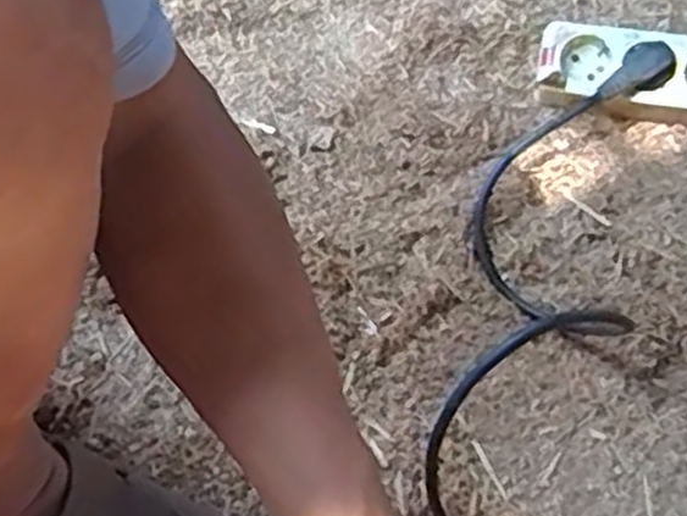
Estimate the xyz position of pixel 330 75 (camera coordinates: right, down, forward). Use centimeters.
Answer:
(-1.0, -14.3, 70.7)

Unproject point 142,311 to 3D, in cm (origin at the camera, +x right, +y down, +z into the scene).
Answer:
(-8.4, 2.2, 38.0)

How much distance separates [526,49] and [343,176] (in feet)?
0.598

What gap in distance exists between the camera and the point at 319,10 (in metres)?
0.732

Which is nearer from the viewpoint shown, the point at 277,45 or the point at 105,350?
the point at 105,350

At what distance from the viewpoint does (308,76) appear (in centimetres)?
70.7

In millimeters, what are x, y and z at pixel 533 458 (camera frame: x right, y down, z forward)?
(118, 124, 564)

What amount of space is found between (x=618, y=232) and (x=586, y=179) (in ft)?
0.154

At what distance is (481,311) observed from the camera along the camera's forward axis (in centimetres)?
61.8

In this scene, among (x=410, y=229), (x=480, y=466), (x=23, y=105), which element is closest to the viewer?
(x=23, y=105)

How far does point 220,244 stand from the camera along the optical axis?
13.96 inches

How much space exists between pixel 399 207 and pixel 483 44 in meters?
0.156

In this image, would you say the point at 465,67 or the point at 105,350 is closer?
the point at 105,350

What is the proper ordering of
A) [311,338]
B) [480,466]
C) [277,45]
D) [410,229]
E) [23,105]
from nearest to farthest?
[23,105] → [311,338] → [480,466] → [410,229] → [277,45]

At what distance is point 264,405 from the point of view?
366 mm

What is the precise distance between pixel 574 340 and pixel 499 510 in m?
0.129

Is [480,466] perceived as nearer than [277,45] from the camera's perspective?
Yes

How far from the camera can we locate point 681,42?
65.8 centimetres

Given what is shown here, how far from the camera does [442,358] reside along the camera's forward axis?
602mm

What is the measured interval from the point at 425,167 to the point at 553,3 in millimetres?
183

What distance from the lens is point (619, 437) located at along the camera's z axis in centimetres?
56.4

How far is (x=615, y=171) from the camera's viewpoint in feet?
2.183

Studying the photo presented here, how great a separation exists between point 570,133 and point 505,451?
9.86 inches
